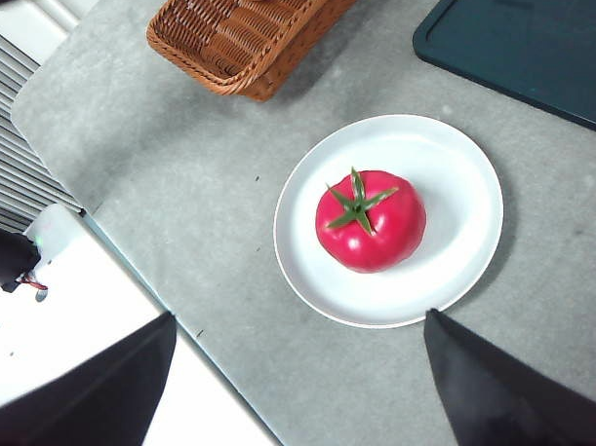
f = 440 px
Report the depth value at the spot at (x=173, y=20). In inches, please. Answer in a sentence.
Its depth is about 20.4 in.
Is the spot at (x=555, y=432) more in the foreground than the spot at (x=46, y=103)?
Yep
From the camera, how far is the spot at (x=355, y=317)? In inches, please. Tell me briefly.
Maybe 13.3 in.
camera to the spot at (x=589, y=254) distance pls
In inches, please. Answer in a sentence.
That's 11.8 in.
Estimate how far from the lens the spot at (x=438, y=163) is. In inches, please. Tell me briefly.
Looks like 14.4 in.
From where this photo was taken, how far away is the spot at (x=265, y=61)? In inches, please. Tell me briefly.
Approximately 16.1 in.
